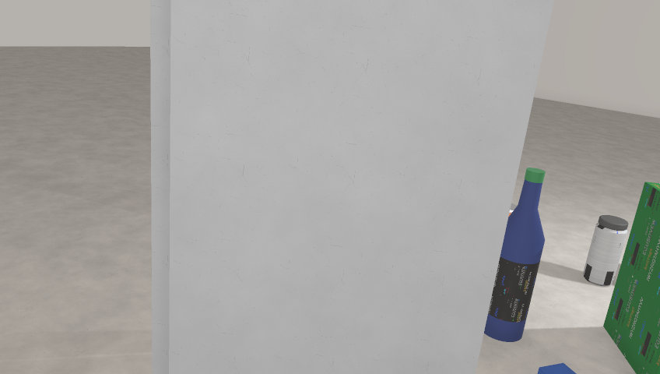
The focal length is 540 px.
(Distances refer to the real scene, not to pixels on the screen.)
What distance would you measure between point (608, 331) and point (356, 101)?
0.875 metres

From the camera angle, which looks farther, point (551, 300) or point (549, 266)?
point (549, 266)

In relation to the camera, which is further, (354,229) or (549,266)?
(549,266)

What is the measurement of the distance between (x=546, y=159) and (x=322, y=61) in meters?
2.180

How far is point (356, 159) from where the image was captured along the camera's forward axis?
1.232 ft

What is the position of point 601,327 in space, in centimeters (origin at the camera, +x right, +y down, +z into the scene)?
(51.1, 26.4, 102.6)

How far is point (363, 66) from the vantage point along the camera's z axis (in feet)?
1.168

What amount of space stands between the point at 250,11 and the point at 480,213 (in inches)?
8.38

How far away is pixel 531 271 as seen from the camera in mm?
910

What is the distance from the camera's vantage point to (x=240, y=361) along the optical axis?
1.375 feet

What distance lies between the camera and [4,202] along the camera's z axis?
1321 mm

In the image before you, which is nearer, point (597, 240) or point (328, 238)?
point (328, 238)

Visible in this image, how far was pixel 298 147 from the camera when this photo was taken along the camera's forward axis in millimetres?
370

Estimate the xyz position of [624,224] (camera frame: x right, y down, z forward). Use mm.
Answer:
(622, 80, 1151)

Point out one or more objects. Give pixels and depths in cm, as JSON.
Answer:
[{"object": "jar", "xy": [605, 250], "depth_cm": 116.8}, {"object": "bottle", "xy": [517, 264], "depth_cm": 90.3}]

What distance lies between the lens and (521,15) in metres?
0.354

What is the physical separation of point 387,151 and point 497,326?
67.6 centimetres

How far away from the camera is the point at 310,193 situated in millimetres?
381
